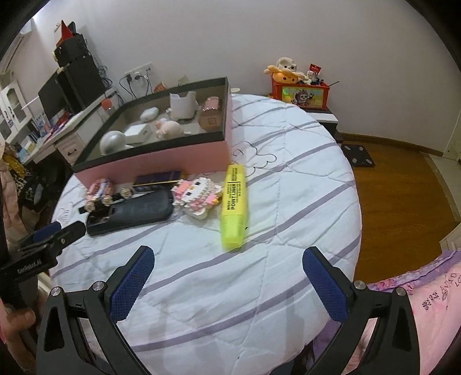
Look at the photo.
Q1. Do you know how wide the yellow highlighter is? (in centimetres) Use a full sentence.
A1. A gripper closing on the yellow highlighter needs an opening of about 2.5 cm.

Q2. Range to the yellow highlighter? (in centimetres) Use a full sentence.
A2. From the look of it, the yellow highlighter is 17.2 cm from the camera.

